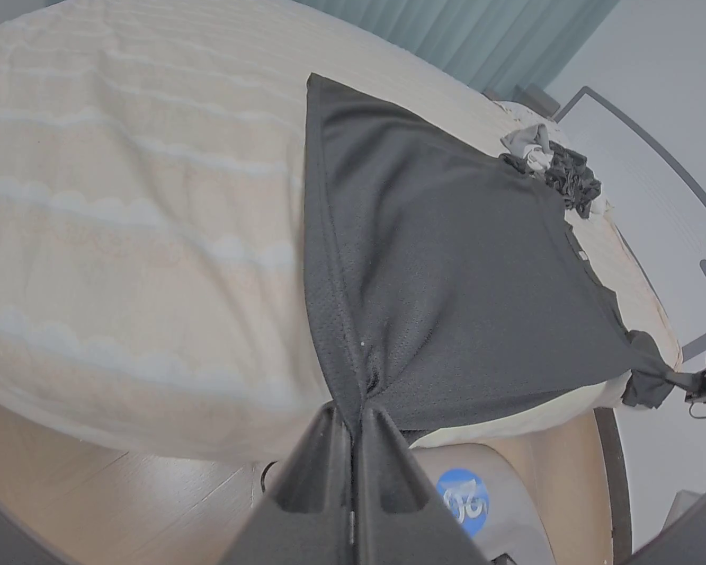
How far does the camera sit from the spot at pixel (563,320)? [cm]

approx. 26.5 cm

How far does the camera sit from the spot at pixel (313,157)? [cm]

approx. 20.9 cm

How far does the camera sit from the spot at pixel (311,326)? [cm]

approx. 13.3 cm

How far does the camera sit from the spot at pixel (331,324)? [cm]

approx. 13.4 cm

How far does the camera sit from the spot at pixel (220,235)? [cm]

approx. 14.9 cm

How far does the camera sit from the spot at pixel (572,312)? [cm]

approx. 28.5 cm

